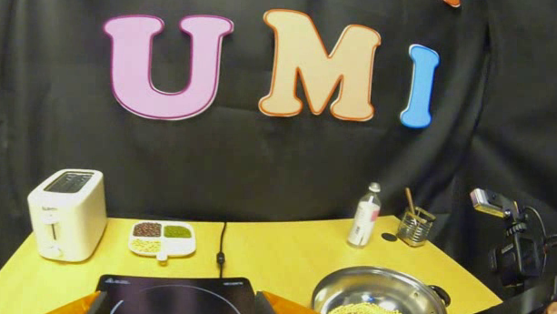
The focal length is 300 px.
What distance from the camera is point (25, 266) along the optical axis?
1.247 feet

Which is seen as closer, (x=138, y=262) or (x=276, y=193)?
(x=138, y=262)

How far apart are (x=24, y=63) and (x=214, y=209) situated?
696mm

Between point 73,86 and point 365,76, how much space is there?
765 millimetres

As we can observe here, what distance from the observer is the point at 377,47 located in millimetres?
747

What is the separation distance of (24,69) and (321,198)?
0.918m

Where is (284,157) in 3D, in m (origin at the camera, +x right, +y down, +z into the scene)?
(0.018, 0.003, 0.763)

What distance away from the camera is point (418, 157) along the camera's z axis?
2.951 feet

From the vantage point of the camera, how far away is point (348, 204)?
2.872ft

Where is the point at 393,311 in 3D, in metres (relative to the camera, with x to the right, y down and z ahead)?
(0.261, 0.327, 0.473)

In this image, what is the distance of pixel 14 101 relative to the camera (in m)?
0.508

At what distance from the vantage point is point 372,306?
0.486 metres

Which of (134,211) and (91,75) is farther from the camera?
(134,211)

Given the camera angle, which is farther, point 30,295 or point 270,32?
point 270,32

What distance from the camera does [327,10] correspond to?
26.71 inches

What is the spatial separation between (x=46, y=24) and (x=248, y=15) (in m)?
0.525

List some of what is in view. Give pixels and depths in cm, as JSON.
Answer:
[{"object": "pot", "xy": [379, 301], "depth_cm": 49.5}]

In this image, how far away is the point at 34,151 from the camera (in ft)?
1.834
